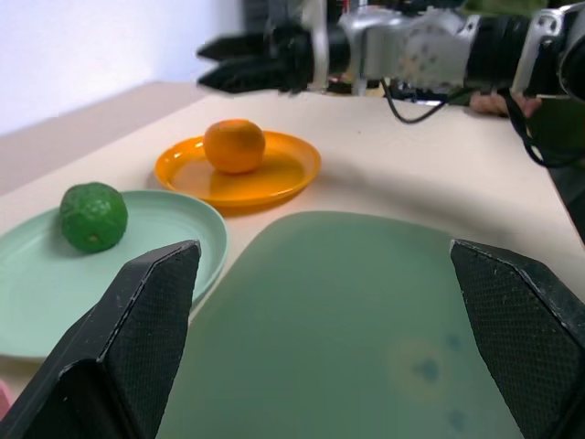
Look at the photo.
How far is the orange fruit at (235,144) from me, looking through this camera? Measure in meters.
0.407 meters from the camera.
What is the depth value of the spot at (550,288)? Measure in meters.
The camera is 0.068 meters from the spot at (550,288).
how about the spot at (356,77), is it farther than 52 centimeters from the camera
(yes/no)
no
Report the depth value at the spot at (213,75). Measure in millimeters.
It's roughly 322 millimeters from the lens.
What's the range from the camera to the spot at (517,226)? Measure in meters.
0.345 meters from the camera.
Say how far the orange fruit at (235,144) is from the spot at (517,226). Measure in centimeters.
Estimated: 30.5 centimeters.
